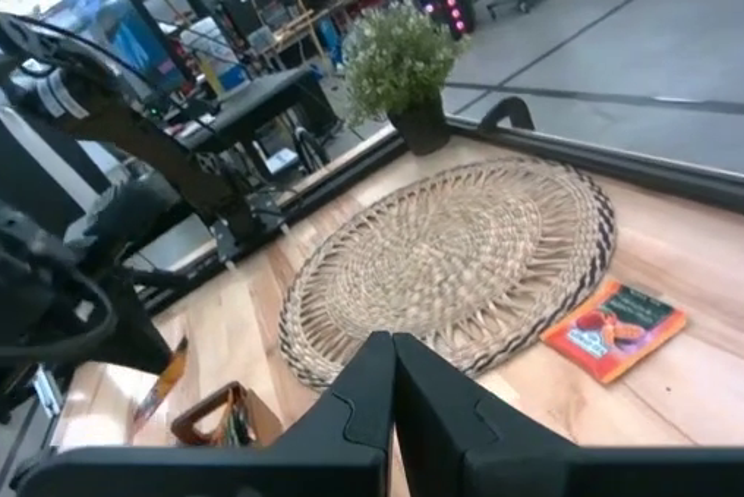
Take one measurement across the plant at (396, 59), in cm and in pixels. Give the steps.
Physical size: about 16.2 cm
Endpoints: (345, 66), (460, 51)
Size in the image = sqrt((460 - 345)^2 + (66 - 51)^2) = 116 px
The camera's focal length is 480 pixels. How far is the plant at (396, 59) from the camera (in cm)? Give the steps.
Depth = focal length * physical size / size in the image = 480 * 16.2 / 116 = 67.0 cm
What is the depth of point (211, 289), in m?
0.75
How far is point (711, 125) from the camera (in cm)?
206.7
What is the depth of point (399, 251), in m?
0.56
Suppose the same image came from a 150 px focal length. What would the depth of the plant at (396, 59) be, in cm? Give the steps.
Depth = focal length * physical size / size in the image = 150 * 16.2 / 116 = 20.9 cm
